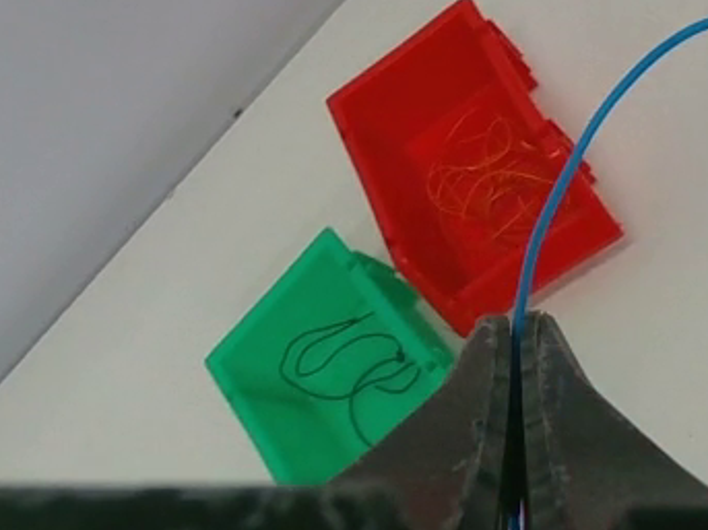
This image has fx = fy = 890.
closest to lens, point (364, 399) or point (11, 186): point (364, 399)
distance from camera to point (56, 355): 32 inches
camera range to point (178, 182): 31 inches
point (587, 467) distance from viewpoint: 3 inches
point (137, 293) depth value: 30 inches
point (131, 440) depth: 29 inches
